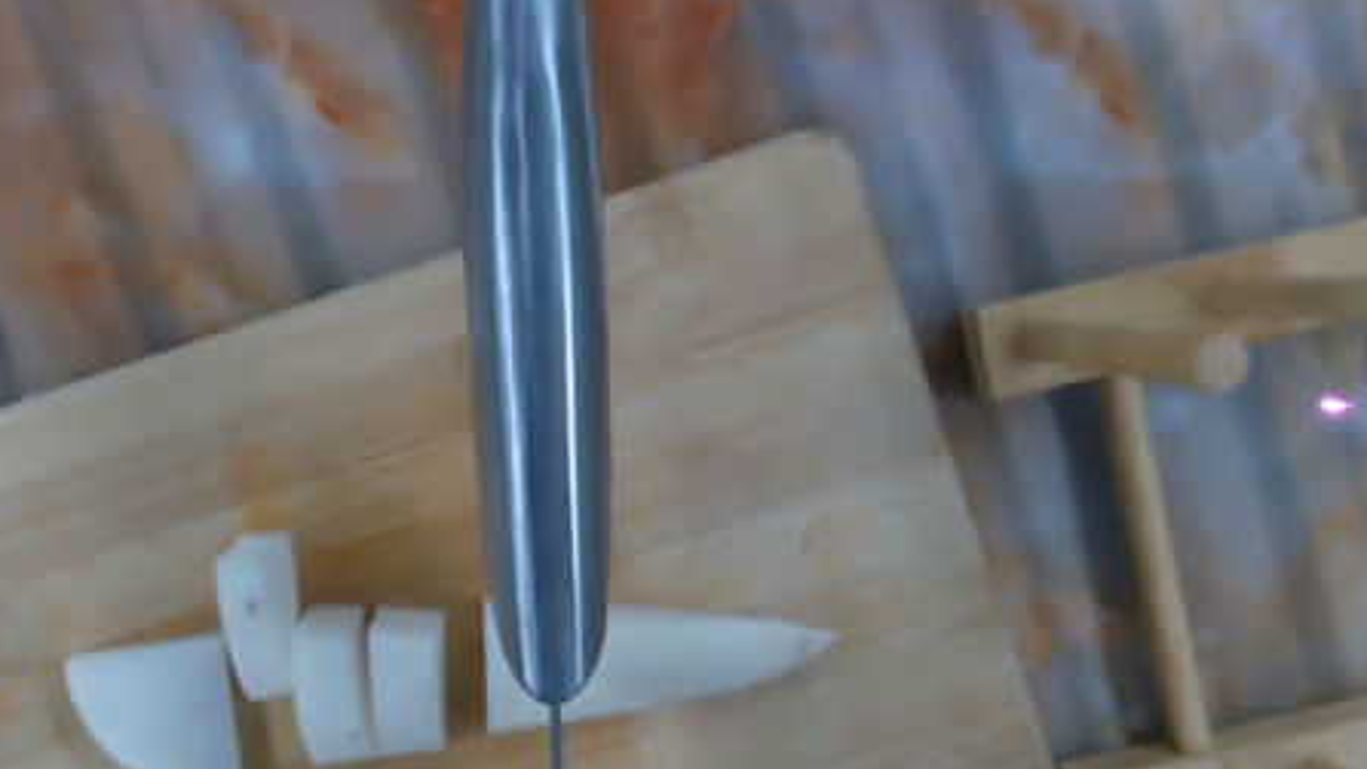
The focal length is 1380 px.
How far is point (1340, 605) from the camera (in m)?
0.34
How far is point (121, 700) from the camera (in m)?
0.32
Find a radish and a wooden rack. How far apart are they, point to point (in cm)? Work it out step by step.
Radish: at (148, 693), depth ~ 31.6 cm
Wooden rack: at (1334, 764), depth ~ 32.4 cm
Difference in the image plane ~ 27.5 cm
Depth difference = 32.4 - 31.6 = 0.8 cm
Straight-line distance = sqrt(difference in the image plane**2 + depth difference**2) = sqrt(27.5**2 + 0.8**2) = 27.5 cm
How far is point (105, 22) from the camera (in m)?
0.32
